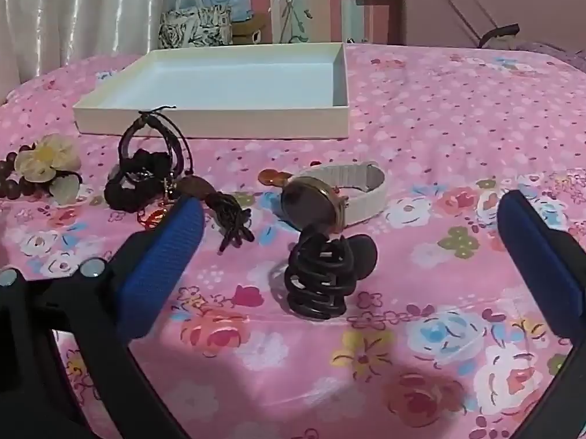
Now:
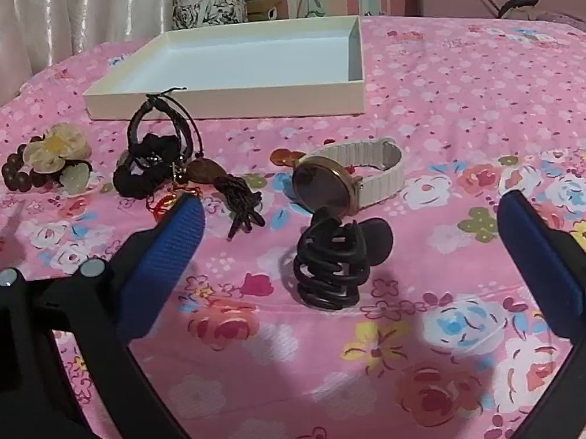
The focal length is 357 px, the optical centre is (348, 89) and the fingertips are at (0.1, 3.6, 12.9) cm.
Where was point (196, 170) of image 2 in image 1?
[186, 187]
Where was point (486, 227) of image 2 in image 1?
[465, 244]
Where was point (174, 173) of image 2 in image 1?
[165, 188]
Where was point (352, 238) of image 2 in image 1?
[339, 252]
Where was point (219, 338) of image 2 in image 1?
[211, 345]
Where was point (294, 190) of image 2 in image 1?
[282, 208]
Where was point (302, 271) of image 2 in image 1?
[293, 282]
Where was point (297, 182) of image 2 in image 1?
[285, 200]
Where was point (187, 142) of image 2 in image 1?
[178, 159]
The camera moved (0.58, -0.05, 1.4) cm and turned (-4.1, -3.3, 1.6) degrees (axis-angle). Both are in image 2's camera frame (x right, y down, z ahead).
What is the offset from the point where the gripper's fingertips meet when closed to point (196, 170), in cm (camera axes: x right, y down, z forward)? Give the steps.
Match in image 1: (186, 187)
Lens distortion: too large to triangulate
Depth by eye ≈ 24.7 cm
Right of the camera ≈ -11.5 cm
Down from the camera ≈ 6.1 cm
Offset = (right, down, depth) - fingertips = (-11.5, 6.1, 24.7) - (0.1, 3.6, 12.9) = (-11.6, 2.5, 11.8) cm
If I closed now, would that point be between the fingertips? no
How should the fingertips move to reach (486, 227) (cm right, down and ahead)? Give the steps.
Match in image 1: (465, 244)
Lens distortion: too large to triangulate
Depth by eye ≈ 19.6 cm
Right of the camera ≈ 8.5 cm
Down from the camera ≈ 8.4 cm
Offset = (right, down, depth) - fingertips = (8.5, 8.4, 19.6) - (0.1, 3.6, 12.9) = (8.4, 4.8, 6.7) cm
If I closed now, would that point be between the fingertips? no
